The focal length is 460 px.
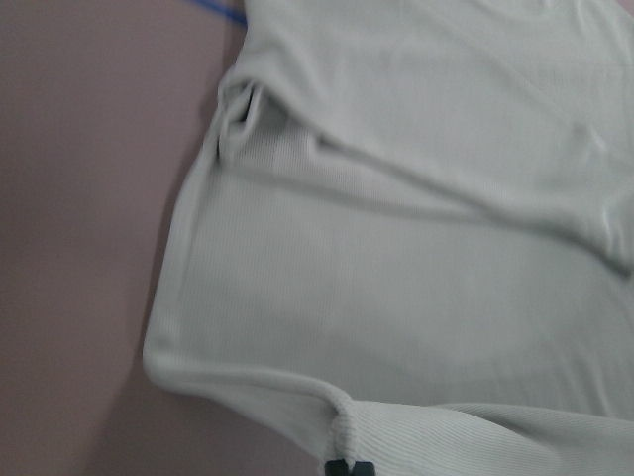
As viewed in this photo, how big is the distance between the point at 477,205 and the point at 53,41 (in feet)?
1.189

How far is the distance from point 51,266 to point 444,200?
0.312 meters

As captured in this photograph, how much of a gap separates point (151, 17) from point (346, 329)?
0.915ft

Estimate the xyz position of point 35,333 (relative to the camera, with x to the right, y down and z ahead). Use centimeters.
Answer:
(-17.6, 5.8, 28.6)

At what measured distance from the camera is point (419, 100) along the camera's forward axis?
0.415 meters

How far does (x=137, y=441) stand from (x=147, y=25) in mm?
294

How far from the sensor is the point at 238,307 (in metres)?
0.330

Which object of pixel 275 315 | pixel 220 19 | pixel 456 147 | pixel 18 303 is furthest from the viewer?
pixel 456 147

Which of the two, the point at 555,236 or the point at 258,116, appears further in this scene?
the point at 555,236

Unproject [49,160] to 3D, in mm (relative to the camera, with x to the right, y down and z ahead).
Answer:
(-177, -53, 303)

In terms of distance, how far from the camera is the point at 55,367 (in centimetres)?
28.7

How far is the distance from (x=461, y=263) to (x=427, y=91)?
0.159 m

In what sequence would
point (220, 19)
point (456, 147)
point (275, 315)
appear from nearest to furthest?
point (275, 315) → point (220, 19) → point (456, 147)

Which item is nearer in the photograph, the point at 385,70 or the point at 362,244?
the point at 362,244

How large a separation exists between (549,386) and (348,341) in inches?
8.13

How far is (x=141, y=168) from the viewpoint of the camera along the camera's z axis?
325 millimetres

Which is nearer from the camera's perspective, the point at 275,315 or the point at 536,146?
the point at 275,315

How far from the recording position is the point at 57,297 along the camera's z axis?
293 millimetres

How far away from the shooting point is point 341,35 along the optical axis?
39.8cm

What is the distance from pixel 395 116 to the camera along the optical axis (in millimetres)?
401

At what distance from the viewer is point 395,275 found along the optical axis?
38.5 cm

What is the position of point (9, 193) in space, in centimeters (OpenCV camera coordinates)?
(-19.6, -3.0, 29.2)

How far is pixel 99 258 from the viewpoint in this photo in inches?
12.04
